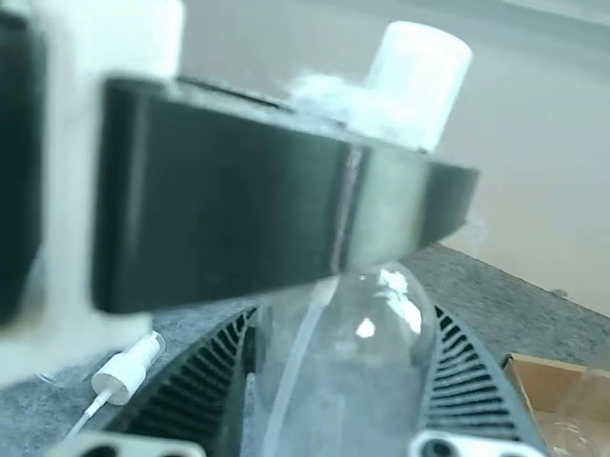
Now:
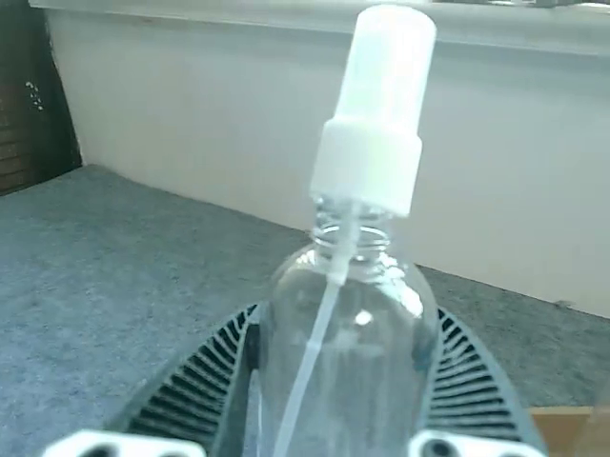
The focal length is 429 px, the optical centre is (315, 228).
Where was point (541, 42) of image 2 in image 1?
[591, 20]
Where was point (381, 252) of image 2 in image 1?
moved
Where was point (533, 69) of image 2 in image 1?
[577, 48]
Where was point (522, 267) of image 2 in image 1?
[526, 250]
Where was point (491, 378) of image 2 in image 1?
on the gripper
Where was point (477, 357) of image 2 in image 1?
on the gripper
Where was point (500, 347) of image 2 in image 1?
[496, 317]
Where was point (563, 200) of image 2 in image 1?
[581, 186]
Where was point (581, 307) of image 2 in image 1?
[577, 299]
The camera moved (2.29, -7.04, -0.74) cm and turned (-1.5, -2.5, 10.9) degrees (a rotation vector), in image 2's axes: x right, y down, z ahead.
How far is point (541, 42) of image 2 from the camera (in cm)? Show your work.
Match in image 1: (591, 20)
Lens distortion: small
Without the rotation = (591, 20) rotated by (1.5, 2.5, -10.9) degrees = (575, -53)
Shift in y = -53 - 42 = -95 px
Pixels from centre = -53 - 228 = -281 px
Depth = (focal length * move down - pixels from centre * move ahead) / shift = (429 * (-7.04) - (-281) * (-0.74)) / (-95) = (-3020.16 - 207.94) / (-95) = -3228.1 / (-95) = 34.0 cm
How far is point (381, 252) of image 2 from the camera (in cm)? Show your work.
Match in image 1: it moved, so can't triangulate
Estimated depth ~ 9.6 cm
